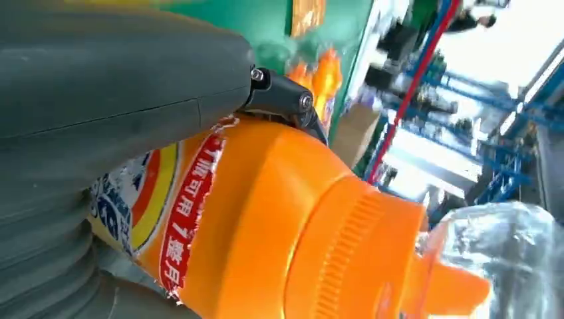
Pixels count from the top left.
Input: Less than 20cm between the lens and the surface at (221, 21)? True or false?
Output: False.
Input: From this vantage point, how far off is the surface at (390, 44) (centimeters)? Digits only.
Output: 96.9
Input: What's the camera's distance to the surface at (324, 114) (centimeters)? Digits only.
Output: 66.4
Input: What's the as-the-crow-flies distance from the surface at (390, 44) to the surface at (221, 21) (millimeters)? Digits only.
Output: 787
